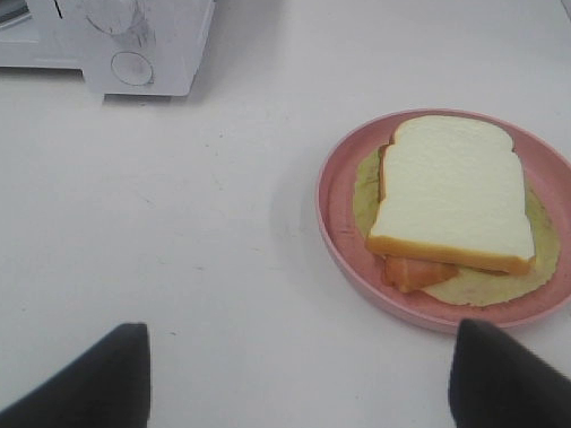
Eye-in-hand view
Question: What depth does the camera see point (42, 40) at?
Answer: about 49.1 centimeters

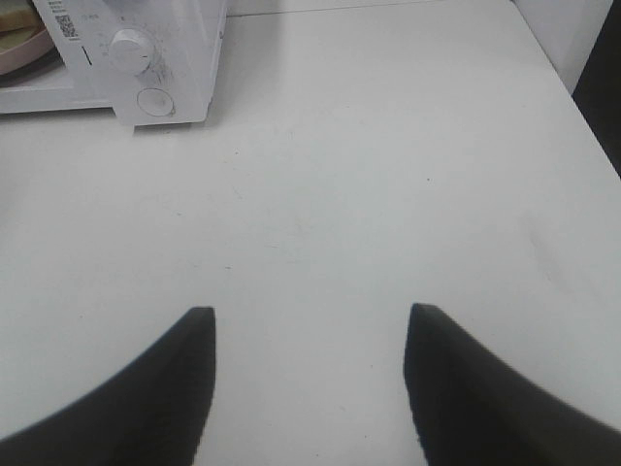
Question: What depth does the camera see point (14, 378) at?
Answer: about 37.2 centimeters

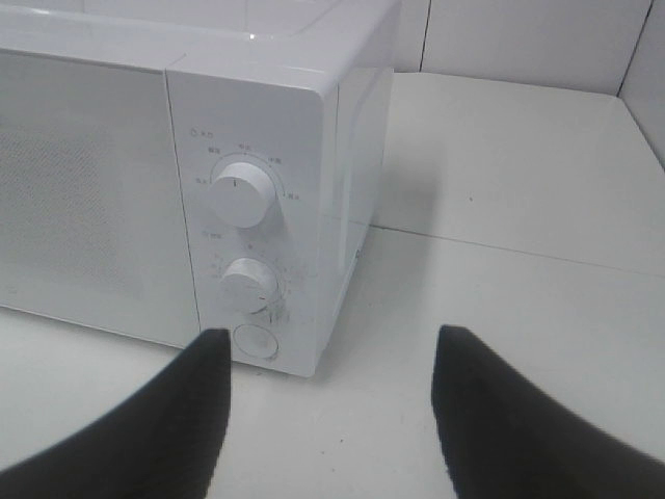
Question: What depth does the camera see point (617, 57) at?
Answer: about 95.5 centimeters

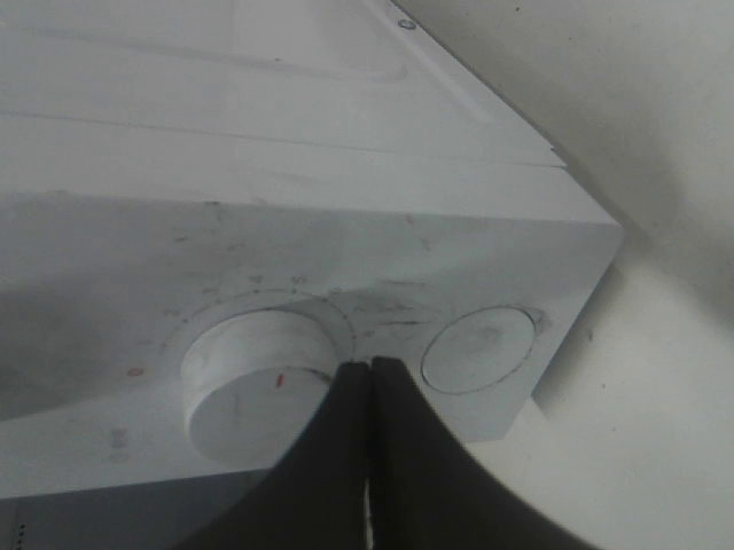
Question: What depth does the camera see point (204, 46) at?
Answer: about 17.5 centimeters

